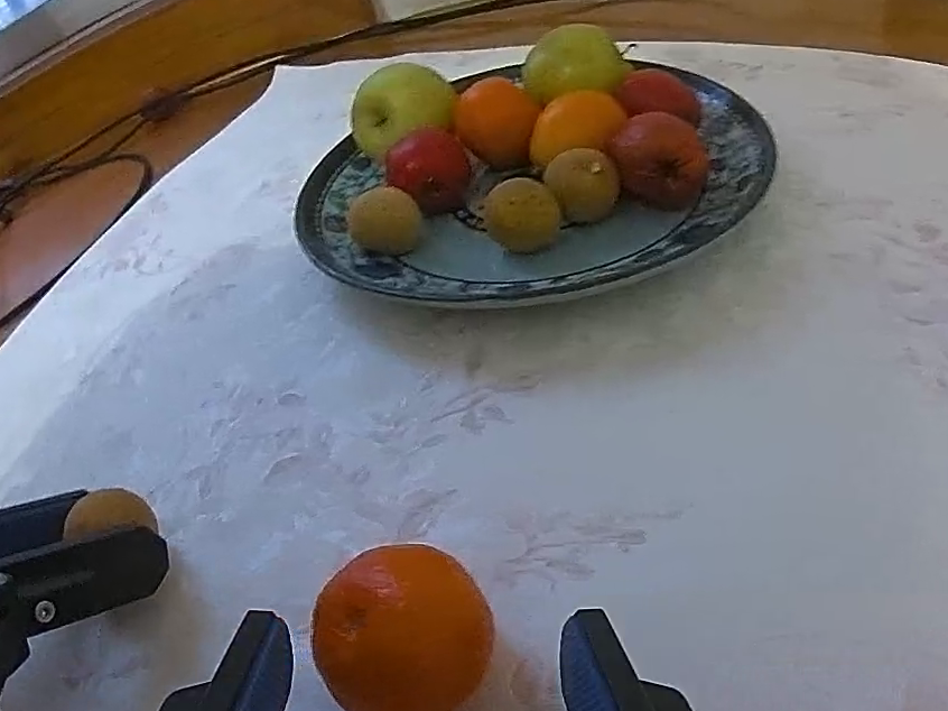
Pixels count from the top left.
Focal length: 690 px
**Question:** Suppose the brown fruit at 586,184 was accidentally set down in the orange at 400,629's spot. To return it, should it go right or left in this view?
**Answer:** Right.

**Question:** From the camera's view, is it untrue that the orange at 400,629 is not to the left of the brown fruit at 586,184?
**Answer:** Yes.

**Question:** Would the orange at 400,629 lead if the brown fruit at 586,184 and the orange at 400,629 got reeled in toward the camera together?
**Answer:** Yes.

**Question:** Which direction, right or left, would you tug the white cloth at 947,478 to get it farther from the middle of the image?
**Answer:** Right.

